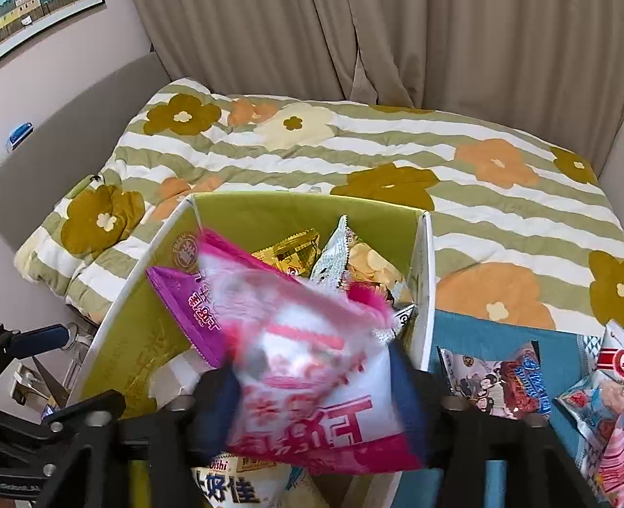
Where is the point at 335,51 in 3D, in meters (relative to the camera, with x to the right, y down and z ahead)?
(0.089, -0.801, 0.950)

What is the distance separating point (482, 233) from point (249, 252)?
0.542 metres

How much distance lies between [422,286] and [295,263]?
4.22 inches

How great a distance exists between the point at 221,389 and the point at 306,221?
21.9cm

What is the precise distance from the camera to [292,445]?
80 millimetres

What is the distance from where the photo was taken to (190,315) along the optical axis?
23.7 cm

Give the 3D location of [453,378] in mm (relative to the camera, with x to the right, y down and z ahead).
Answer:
(122, 106, 214)

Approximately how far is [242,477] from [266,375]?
0.392 feet

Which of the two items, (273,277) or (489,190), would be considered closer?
(273,277)

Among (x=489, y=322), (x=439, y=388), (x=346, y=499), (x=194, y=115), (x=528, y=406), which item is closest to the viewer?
(x=439, y=388)

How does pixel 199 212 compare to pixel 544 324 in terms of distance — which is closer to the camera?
pixel 199 212

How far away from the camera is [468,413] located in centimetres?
6.3

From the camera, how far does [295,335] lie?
8.9 centimetres

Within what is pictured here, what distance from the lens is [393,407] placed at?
0.079 m

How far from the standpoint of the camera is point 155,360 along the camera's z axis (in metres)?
0.259

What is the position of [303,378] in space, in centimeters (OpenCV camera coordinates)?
(-0.3, 3.8, 8.4)

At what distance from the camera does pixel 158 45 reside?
3.278ft

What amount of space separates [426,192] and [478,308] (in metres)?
0.324

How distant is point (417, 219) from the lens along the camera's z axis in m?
0.238

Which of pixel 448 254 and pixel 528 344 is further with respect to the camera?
pixel 448 254

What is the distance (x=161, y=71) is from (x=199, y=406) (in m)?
1.544

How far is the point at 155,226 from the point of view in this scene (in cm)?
71.6

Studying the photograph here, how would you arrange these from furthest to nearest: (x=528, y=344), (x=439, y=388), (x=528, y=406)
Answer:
1. (x=528, y=344)
2. (x=528, y=406)
3. (x=439, y=388)
